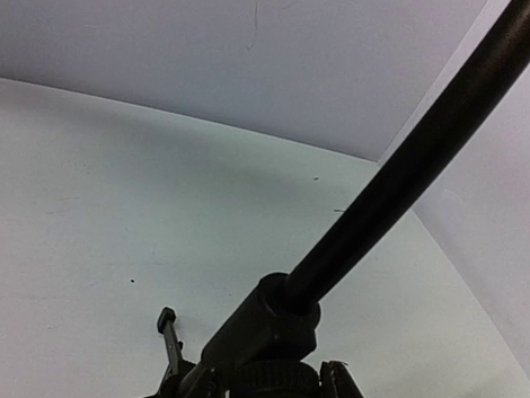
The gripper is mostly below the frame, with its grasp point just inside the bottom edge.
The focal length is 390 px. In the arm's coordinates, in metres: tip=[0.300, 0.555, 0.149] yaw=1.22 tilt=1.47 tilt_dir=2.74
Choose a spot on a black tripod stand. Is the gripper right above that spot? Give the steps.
Black tripod stand: at (253, 357)
Spot straight below the gripper: (271, 384)
Error right in the image ≈ -0.007 m
Error up in the image ≈ 0.005 m
Image right, in the arm's axes = (cos(yaw), sin(yaw)) = (cos(1.22), sin(1.22)) = (0.344, 0.939)
Image up, in the arm's axes = (-sin(yaw), cos(yaw)) = (-0.939, 0.344)
Move = error right * image right + error up * image up = -0.007 * (0.344, 0.939) + 0.005 * (-0.939, 0.344) = (-0.007, -0.005) m
Goal = tip + move = (0.300, 0.555) + (-0.007, -0.005) = (0.293, 0.550) m
Length of the move = sqrt((-0.007)^2 + (-0.005)^2) = 0.009 m
Lined up (within 0.02 m)? 0.009 < 0.02, so yes
